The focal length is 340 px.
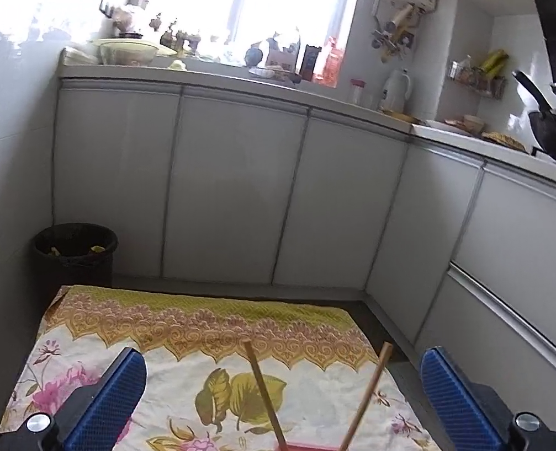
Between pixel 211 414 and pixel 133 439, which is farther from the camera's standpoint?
pixel 211 414

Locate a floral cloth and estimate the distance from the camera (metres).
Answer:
[187, 354], 0.511 metres

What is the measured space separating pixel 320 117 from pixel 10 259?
1011 millimetres

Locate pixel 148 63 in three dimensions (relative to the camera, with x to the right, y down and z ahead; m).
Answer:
(-0.476, -0.611, 1.099)

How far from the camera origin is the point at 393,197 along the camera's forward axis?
4.112ft

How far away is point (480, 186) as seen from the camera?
838 mm

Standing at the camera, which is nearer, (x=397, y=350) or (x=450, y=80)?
(x=397, y=350)

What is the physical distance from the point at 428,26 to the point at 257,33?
89.0 centimetres

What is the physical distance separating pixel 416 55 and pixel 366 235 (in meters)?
1.075

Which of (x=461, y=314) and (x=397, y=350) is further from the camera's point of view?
(x=397, y=350)

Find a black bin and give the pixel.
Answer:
[75,255]

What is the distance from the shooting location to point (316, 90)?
1.578 m

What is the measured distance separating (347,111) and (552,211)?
71.6 centimetres

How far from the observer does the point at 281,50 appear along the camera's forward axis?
1482 mm

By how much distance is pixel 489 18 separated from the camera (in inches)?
50.80

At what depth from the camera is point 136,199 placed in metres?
1.026

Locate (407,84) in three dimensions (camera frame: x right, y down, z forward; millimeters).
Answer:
(636, -719, 1512)

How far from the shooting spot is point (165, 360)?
1.589 ft

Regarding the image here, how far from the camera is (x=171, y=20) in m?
1.330
